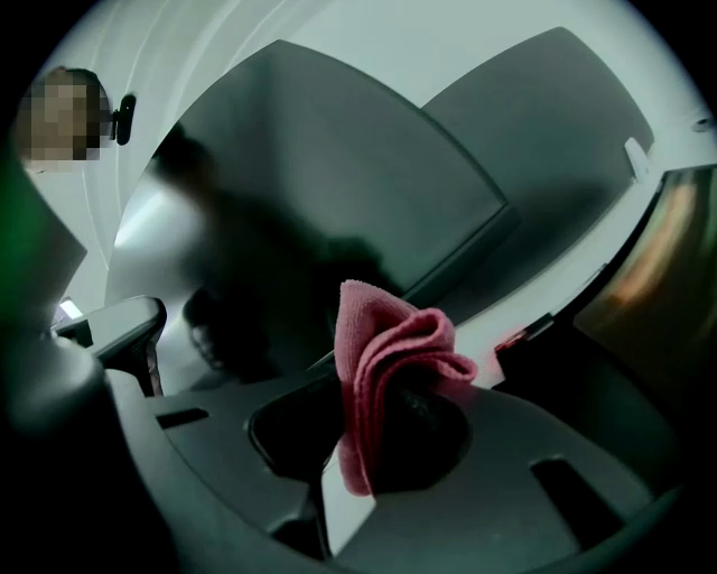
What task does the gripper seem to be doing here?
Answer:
It seems to be holding a cloth near a glossy dark panel, possibly to wipe it.
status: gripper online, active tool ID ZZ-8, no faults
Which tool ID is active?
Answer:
The active tool ID is ZZ-8.
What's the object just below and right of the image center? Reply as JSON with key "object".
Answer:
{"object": "pink cloth"}
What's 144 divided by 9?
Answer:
144 divided by 9 is 16.
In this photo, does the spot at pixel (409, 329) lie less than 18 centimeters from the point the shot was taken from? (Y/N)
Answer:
Y
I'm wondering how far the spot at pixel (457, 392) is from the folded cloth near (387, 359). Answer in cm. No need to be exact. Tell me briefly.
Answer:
Around 4 centimeters.
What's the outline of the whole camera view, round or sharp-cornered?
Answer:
It's rounded, with dark corners like a fisheye lens.
